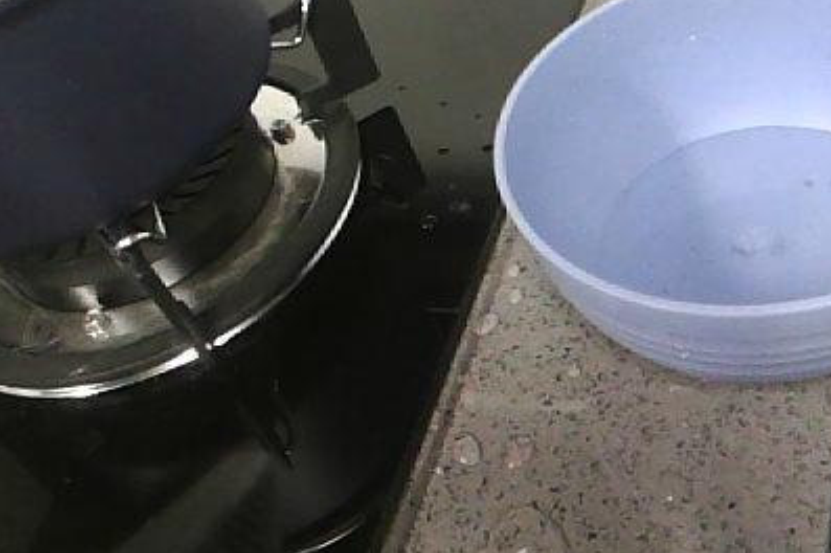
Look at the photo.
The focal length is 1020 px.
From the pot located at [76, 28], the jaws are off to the right as seen in the photo.
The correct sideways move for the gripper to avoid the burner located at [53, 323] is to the right.
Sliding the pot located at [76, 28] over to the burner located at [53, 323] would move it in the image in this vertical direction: down.
